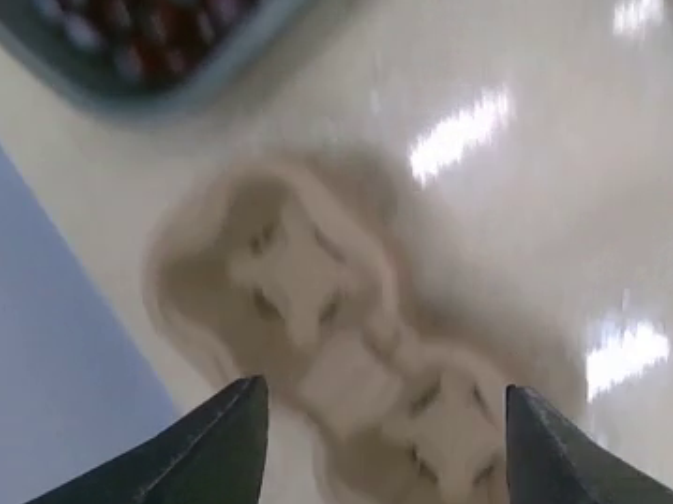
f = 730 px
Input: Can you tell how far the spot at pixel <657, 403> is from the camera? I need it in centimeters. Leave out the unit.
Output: 33.7
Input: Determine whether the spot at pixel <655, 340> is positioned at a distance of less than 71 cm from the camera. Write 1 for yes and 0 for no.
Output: 1
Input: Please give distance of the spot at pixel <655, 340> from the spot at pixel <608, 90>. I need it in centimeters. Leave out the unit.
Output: 11.9
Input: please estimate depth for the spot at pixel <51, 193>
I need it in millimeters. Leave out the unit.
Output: 439
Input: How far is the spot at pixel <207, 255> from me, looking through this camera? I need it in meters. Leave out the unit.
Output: 0.349
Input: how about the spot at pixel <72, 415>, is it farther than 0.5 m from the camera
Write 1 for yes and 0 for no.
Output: 0
